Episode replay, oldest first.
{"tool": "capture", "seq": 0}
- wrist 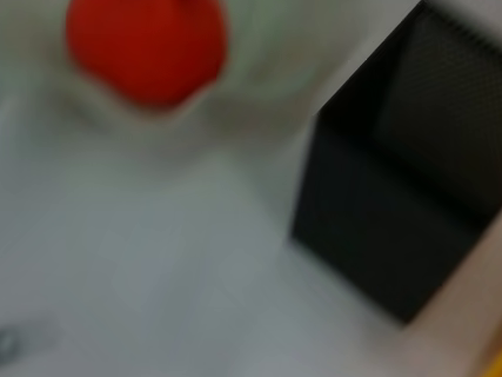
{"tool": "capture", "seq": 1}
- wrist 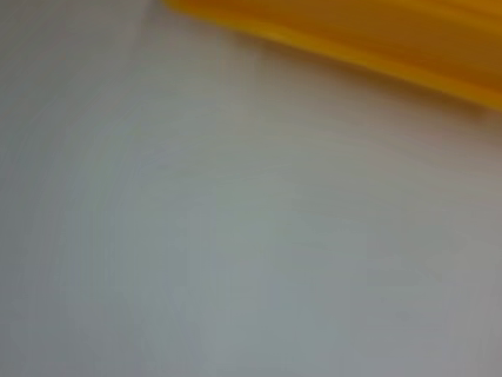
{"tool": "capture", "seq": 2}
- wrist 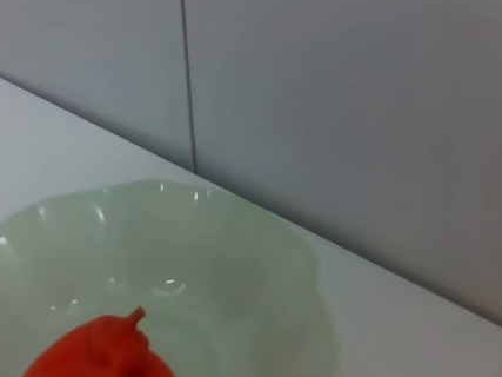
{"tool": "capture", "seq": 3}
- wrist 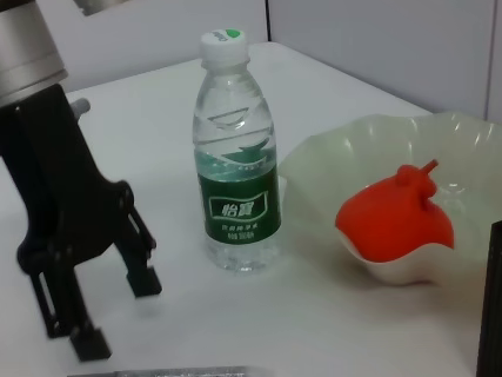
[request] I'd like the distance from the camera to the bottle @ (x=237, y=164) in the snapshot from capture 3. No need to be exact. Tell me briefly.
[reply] Depth: 49 cm.
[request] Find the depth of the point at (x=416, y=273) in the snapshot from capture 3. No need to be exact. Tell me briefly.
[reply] I'd estimate 49 cm.
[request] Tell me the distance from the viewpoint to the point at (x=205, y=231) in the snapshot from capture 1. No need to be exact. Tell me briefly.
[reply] About 19 cm from the camera.
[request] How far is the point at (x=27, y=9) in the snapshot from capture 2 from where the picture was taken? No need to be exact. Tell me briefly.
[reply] 58 cm from the camera.
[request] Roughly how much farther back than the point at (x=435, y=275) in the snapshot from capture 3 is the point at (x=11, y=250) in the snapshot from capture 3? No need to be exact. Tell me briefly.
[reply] About 10 cm further away.
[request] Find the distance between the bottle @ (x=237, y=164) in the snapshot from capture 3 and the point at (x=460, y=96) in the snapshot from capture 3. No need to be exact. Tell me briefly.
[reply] Estimated: 33 cm.
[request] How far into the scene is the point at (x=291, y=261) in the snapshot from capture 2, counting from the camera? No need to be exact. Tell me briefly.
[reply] The camera is 39 cm from the point at (x=291, y=261) in the snapshot from capture 2.
